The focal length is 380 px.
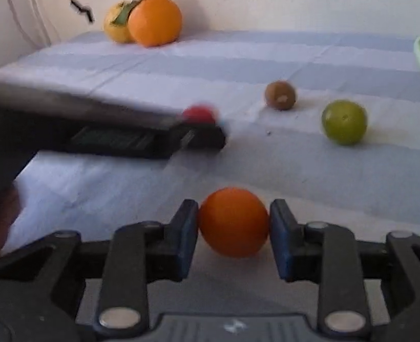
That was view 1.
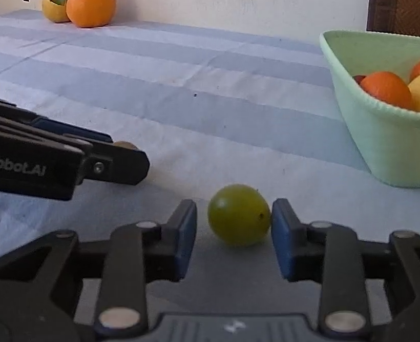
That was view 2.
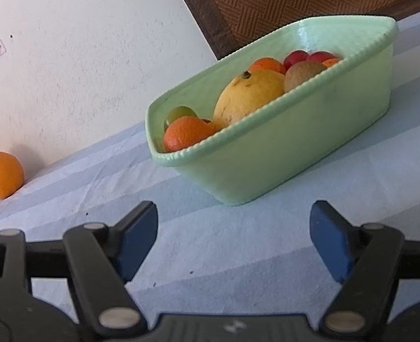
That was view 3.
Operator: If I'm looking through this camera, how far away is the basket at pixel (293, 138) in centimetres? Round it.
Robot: It's about 21 centimeters away.
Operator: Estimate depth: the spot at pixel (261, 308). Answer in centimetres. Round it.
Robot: The camera is 16 centimeters from the spot at pixel (261, 308).
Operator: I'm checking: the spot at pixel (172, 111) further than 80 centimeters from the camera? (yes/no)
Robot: No
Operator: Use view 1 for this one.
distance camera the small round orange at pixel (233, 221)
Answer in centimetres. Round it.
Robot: Roughly 13 centimeters.
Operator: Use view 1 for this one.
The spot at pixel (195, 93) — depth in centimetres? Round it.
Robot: I'd say 35 centimeters.
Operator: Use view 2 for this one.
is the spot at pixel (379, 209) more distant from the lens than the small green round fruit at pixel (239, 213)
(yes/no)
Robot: Yes
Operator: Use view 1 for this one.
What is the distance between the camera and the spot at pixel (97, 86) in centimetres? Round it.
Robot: Close to 43 centimeters.
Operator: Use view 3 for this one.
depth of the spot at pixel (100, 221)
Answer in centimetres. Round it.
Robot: Around 32 centimeters.
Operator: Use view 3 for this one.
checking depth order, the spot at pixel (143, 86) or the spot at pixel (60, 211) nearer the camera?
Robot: The spot at pixel (60, 211) is closest.
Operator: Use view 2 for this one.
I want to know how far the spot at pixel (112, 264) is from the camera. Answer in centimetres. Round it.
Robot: I'd estimate 8 centimeters.
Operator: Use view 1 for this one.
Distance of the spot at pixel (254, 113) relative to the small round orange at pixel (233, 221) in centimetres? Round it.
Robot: The distance is about 17 centimeters.
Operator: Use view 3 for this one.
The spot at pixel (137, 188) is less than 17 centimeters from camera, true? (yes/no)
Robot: No
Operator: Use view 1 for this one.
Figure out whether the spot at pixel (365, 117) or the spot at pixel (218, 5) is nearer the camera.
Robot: The spot at pixel (365, 117) sits closer.
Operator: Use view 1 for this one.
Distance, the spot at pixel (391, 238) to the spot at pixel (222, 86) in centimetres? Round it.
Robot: My estimate is 28 centimeters.
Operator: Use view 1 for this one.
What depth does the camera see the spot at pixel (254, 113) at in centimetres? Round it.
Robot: 29 centimeters or so.
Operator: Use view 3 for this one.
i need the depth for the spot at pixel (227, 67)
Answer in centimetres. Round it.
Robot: Close to 35 centimeters.
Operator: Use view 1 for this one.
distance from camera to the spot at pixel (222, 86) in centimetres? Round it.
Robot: Maybe 35 centimeters.
